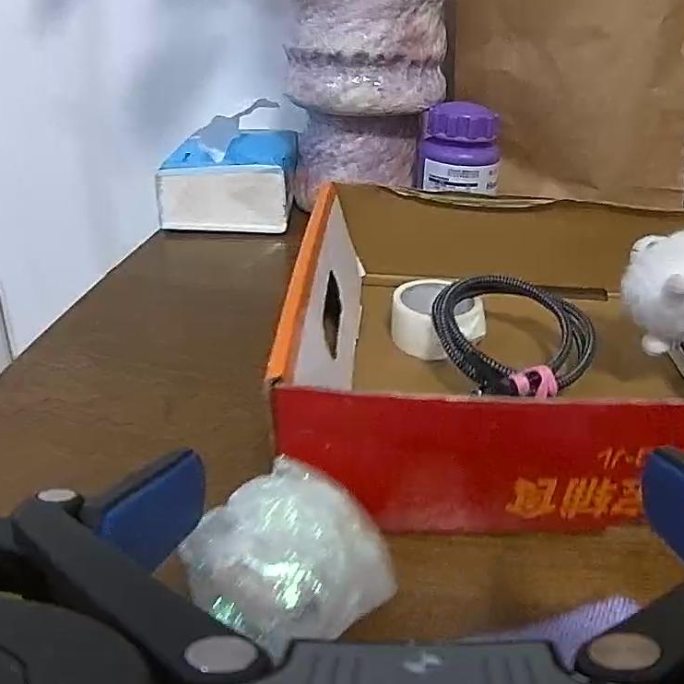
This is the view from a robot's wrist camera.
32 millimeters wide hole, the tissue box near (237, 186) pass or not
No.
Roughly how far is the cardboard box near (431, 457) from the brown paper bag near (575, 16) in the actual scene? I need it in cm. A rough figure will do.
About 41 centimeters.
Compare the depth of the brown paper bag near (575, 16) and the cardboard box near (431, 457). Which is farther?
The brown paper bag.
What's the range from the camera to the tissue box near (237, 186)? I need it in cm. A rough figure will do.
About 51 centimeters.
